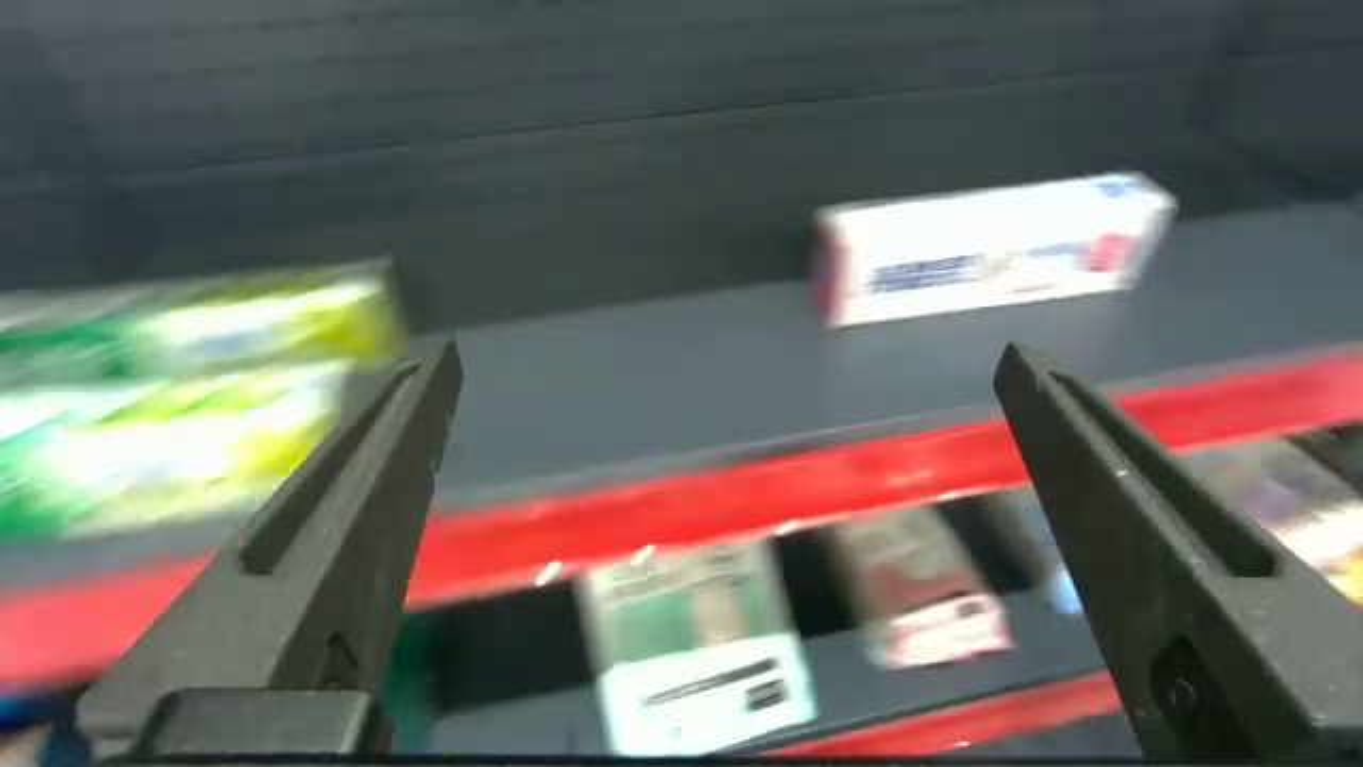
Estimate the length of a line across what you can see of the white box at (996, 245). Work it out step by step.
Real span ≈ 6.8 cm
Opposite edges: (990, 189), (1003, 305)
Span in pixels = √((1003 - 990)² + (305 - 189)²) = 117 px
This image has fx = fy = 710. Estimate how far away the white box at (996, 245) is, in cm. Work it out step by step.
Depth = focal length × real span / span in pixels = 710 × 6.8 / 117 = 41.3 cm
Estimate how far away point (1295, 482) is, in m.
0.75
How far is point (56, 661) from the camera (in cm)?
33.0
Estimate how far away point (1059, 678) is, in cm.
67.6
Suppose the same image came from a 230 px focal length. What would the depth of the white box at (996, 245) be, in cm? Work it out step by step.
Depth = focal length × real span / span in pixels = 230 × 6.8 / 117 = 13.4 cm
